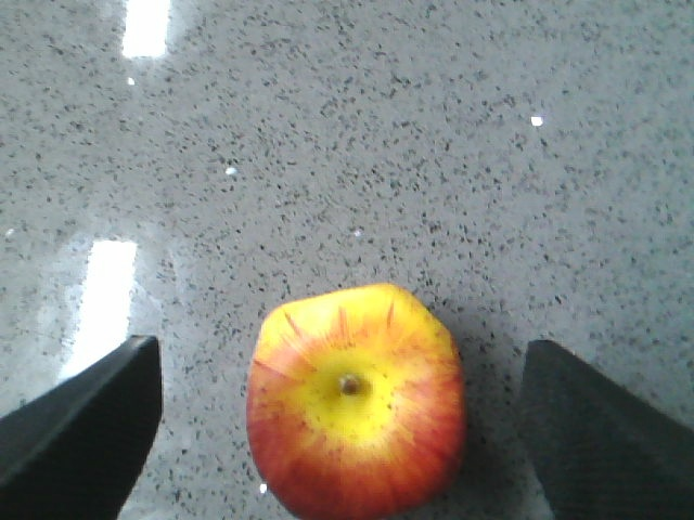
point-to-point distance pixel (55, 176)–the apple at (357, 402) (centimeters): 18
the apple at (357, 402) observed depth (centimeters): 15
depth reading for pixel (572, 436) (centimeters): 9
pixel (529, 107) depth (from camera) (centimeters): 24
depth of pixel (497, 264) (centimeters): 22
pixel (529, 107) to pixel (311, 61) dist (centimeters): 10
